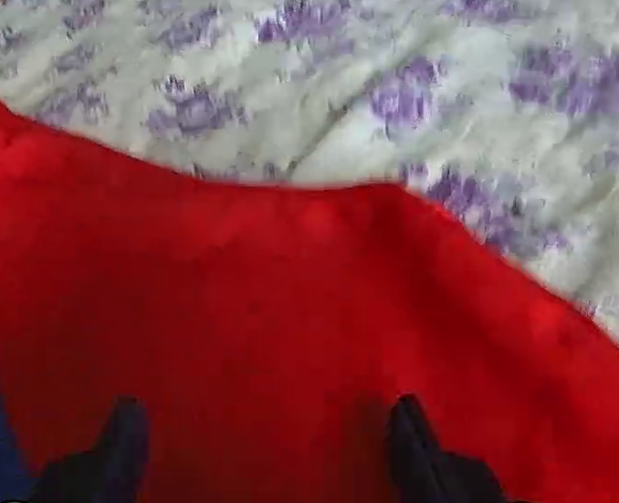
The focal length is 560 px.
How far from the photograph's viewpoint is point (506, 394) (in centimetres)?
11.8

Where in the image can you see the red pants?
(266, 300)

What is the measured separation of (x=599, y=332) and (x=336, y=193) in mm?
90

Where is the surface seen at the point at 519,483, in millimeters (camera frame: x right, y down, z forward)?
(45, 48, 104)

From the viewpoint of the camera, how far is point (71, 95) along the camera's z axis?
28.8cm

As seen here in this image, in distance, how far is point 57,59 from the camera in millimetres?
354

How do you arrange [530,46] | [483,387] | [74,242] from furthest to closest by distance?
[530,46]
[74,242]
[483,387]

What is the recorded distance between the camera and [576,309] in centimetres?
12.4

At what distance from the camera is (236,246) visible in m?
0.173

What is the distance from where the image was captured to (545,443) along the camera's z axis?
10.8cm

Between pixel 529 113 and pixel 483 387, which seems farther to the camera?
pixel 529 113

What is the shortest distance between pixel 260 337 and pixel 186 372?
0.87 inches

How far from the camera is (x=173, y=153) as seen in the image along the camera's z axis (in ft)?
0.801

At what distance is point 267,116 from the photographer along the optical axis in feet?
0.808

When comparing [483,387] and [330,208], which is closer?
[483,387]

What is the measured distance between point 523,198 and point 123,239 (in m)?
0.134

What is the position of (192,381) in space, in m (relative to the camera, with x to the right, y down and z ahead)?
(-0.030, 0.034, 0.142)

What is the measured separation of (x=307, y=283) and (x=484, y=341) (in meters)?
0.053
